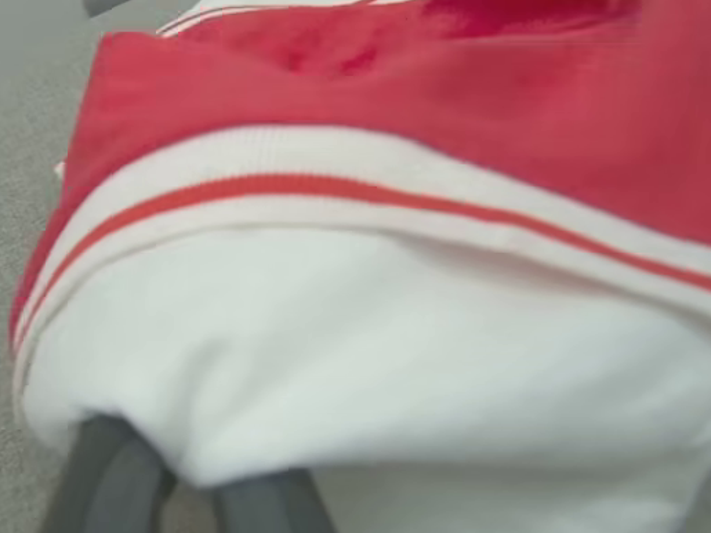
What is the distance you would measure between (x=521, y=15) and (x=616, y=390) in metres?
0.173

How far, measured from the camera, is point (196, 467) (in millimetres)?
72

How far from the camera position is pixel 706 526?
0.487ft

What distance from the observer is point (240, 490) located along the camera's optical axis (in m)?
0.071

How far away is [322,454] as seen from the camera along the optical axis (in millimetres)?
76

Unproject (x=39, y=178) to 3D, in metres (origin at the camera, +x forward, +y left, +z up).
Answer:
(0.226, 0.113, 0.032)

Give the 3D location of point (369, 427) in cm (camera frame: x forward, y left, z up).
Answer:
(7.9, -0.1, -1.8)

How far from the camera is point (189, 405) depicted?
74 millimetres

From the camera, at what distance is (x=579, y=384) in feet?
0.303

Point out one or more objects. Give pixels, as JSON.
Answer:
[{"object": "white sleeve", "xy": [394, 370]}]

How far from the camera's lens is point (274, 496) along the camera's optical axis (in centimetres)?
6.9

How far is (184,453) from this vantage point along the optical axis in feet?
0.238
